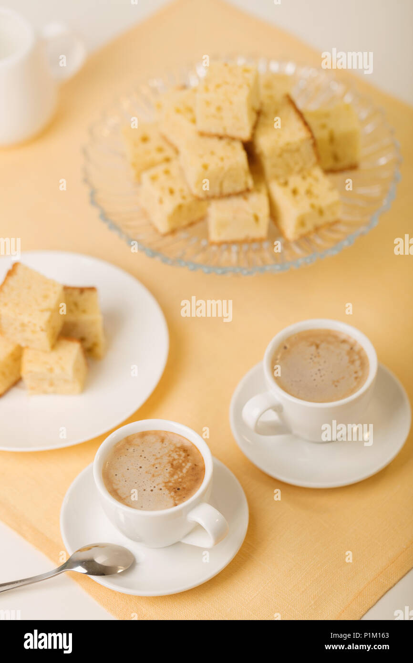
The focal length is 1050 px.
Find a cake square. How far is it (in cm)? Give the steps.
Location: (283, 140)
Edge pixels: (278, 100), (287, 176)
Size in pixels = √((287 − 278)² + (176 − 100)²) = 77 px
Actual size ≈ 6.9 cm
Distance = focal length × actual size / size in pixels = 1050 × 6.9 / 77 = 94.1 cm
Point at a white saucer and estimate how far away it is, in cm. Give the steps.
Location: (157, 560)
Edge pixels: (61, 535), (242, 542)
Size in pixels = √((242 − 61)² + (542 − 535)²) = 181 px
Actual size ≈ 13.1 cm
Distance = focal length × actual size / size in pixels = 1050 × 13.1 / 181 = 76.0 cm
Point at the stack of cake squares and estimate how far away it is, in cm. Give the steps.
Location: (241, 157)
Edge pixels: (129, 157), (358, 157)
Size in pixels = 358 − 129 = 229 px
Actual size ≈ 20.5 cm
Distance = focal length × actual size / size in pixels = 1050 × 20.5 / 229 = 94.0 cm
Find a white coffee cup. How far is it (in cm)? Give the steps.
Location: (308, 410)
Edge pixels: (254, 430), (373, 348)
Size in pixels = √((373 − 254)² + (430 − 348)²) = 145 px
Actual size ≈ 10.9 cm
Distance = focal length × actual size / size in pixels = 1050 × 10.9 / 145 = 78.9 cm
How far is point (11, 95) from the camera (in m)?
1.051
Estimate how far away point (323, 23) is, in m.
1.232
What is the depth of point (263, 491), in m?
0.814
